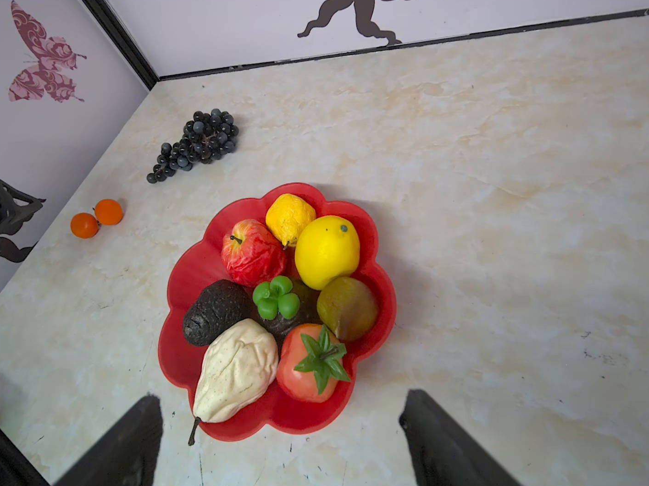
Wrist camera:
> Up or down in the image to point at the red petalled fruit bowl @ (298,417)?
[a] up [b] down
[b]
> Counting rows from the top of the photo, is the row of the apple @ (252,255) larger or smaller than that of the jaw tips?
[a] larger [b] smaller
[b]
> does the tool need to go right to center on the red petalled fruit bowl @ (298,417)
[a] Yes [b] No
[a]
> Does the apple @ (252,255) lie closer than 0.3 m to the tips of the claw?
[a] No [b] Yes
[b]
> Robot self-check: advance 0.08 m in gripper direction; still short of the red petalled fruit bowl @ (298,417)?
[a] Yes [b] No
[a]
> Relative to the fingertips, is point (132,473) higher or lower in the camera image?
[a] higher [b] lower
[b]
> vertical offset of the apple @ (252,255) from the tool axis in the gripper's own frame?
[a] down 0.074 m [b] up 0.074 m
[a]
